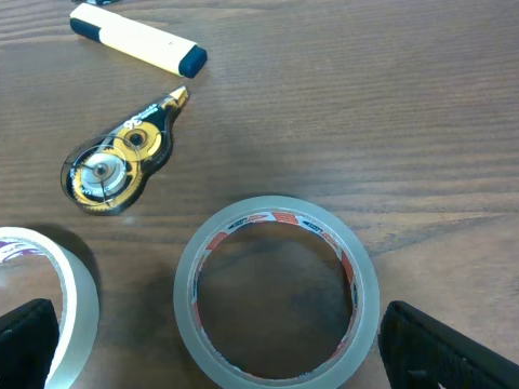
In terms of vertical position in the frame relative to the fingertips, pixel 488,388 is further down.
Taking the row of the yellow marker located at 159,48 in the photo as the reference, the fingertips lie below it.
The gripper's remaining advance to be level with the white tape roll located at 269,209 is 9 centimeters.
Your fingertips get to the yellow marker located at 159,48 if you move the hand 4 centimeters to the left, 6 centimeters up and 19 centimeters forward.
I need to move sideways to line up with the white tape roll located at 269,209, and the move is 3 centimeters to the right.
